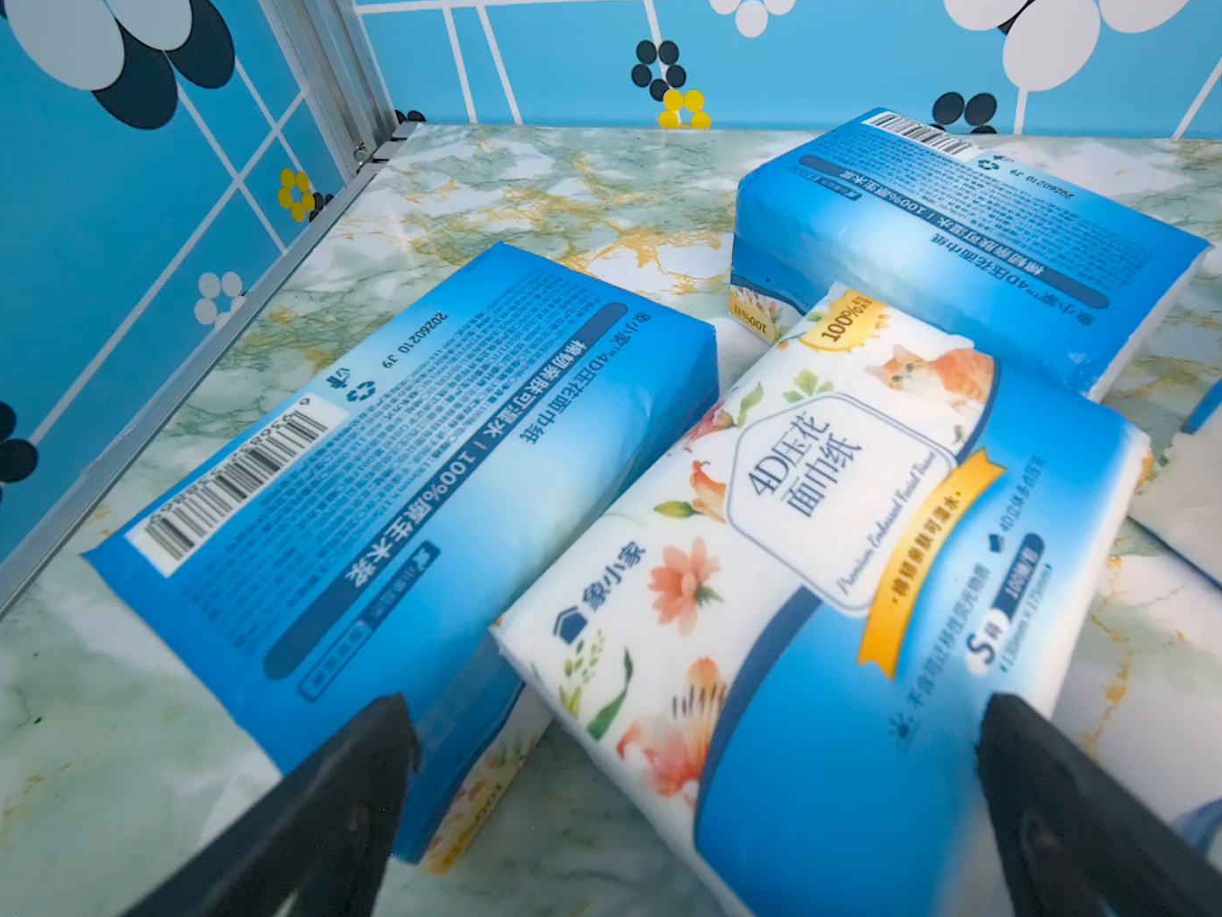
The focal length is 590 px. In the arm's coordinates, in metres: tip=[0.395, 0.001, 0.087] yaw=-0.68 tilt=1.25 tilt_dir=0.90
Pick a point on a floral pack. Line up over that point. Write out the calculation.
Floral pack: at (840, 572)
Spot straight below the gripper: (683, 740)
Gap right in the picture ≈ 0.031 m
Gap up in the picture ≈ 0.027 m
Picture right, in the arm's axes = (cos(yaw), sin(yaw)) = (cos(-0.68), sin(-0.68)) = (0.778, -0.629)
Picture up, in the arm's axes = (-sin(yaw), cos(yaw)) = (0.629, 0.778)
Move = gap right × picture right + gap up × picture up = 0.031 × (0.778, -0.629) + 0.027 × (0.629, 0.778) = (0.041, 0.002) m
Goal = tip + move = (0.395, 0.001) + (0.041, 0.002) = (0.436, 0.003) m
Length of the move = √(0.041² + 0.002²) = 0.041 m
Already lined up (within 0.02 m)? 0.041 ≥ 0.02, so no
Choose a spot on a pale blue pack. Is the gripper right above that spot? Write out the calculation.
Pale blue pack: at (333, 557)
Spot straight below the gripper: (683, 740)
Gap right in the picture ≈ -0.073 m
Gap up in the picture ≈ 0.033 m
Picture right, in the arm's axes = (cos(yaw), sin(yaw)) = (cos(-0.68), sin(-0.68)) = (0.778, -0.629)
Picture up, in the arm's axes = (-sin(yaw), cos(yaw)) = (0.629, 0.778)
Move = gap right × picture right + gap up × picture up = -0.073 × (0.778, -0.629) + 0.033 × (0.629, 0.778) = (-0.036, 0.072) m
Goal = tip + move = (0.395, 0.001) + (-0.036, 0.072) = (0.359, 0.073) m
Length of the move = √((-0.036)² + 0.072²) = 0.080 m
Lined up (within 0.02 m)? 0.080 ≥ 0.02, so no
